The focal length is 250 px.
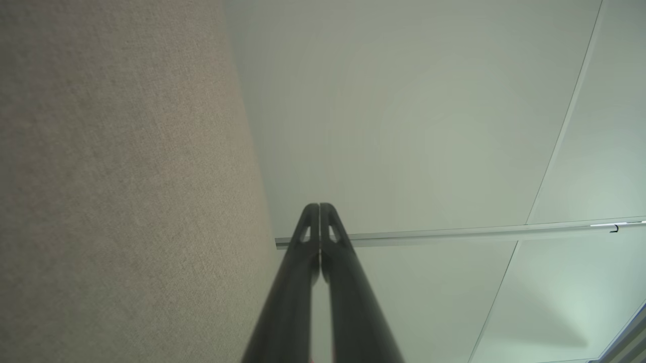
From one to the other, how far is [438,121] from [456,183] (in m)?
0.23

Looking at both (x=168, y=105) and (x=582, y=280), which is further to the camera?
(x=582, y=280)

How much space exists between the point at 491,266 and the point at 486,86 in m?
0.74

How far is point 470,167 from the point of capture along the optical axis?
80.0 cm

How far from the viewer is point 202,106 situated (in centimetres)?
26.6

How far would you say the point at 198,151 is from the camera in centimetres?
25.2

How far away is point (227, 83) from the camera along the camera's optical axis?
34.7cm

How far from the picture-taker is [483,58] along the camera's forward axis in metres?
0.64

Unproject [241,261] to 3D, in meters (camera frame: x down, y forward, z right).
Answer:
(0.096, 0.339, -0.113)

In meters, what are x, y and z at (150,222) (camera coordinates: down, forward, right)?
(0.023, 0.184, -0.131)

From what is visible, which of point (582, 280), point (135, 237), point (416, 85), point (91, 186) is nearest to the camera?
point (91, 186)

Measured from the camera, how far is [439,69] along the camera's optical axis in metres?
0.66

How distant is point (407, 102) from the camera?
27.79 inches

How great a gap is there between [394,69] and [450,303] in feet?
3.47

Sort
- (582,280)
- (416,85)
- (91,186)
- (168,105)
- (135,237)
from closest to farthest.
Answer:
(91,186) → (135,237) → (168,105) → (416,85) → (582,280)

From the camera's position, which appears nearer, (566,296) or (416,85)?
(416,85)

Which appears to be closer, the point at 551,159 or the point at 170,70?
the point at 170,70

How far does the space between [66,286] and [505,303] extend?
1398 millimetres

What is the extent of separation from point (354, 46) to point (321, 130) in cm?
23.8

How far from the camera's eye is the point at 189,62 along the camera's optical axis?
0.807 ft

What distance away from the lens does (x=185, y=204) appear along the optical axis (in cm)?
22.5

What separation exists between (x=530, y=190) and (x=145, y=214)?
1.06 m

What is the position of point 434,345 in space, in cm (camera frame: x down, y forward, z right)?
(82.5, 130.3, 59.4)
